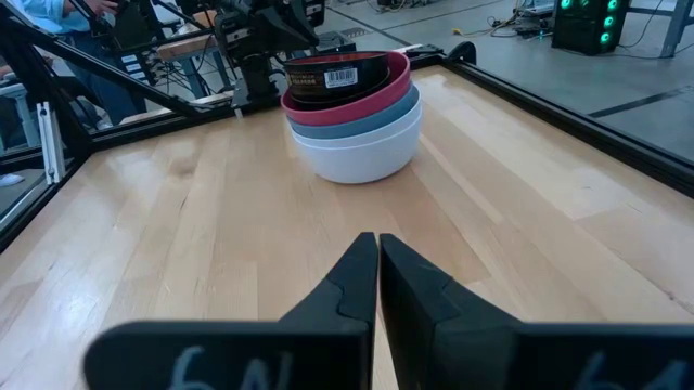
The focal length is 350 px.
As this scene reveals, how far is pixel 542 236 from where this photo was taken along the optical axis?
29.4 centimetres

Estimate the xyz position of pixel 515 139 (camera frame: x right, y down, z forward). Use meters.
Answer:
(0.210, -0.067, 0.432)

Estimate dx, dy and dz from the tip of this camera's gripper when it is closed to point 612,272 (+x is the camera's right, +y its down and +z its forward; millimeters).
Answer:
(184, 39, 144)

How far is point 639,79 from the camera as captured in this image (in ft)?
8.61

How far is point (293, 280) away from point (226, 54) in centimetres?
35.4

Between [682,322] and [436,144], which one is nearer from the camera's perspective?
[682,322]

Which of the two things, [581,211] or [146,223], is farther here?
[146,223]

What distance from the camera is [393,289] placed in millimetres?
85

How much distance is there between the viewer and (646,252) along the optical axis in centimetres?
26.2

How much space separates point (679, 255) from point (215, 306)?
0.36 meters

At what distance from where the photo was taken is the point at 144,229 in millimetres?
423

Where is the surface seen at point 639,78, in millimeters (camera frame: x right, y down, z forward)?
(2235, -871, 2641)

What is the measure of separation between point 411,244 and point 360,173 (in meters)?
0.11

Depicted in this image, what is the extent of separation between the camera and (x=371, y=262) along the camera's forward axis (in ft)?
0.28

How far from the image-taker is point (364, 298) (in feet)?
0.22

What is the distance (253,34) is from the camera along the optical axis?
0.50m

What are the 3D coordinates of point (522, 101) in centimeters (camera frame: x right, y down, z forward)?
(25.1, -13.0, 49.5)

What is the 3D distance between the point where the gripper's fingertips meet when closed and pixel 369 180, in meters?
0.29

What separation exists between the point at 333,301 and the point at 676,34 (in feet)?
13.31

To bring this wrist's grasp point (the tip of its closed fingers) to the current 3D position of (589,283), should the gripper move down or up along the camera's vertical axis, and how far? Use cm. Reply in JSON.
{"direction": "down", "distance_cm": 4.6}

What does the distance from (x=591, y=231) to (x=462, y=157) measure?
163 millimetres

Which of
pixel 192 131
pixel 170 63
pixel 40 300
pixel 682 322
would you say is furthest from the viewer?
pixel 170 63

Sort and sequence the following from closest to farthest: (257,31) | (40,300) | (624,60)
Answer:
(40,300) < (257,31) < (624,60)

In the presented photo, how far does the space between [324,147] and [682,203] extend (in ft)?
1.06

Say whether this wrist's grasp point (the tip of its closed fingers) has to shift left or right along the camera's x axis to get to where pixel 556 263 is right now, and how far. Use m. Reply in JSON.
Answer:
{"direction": "right", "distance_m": 0.152}

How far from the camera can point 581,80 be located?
2.79 m
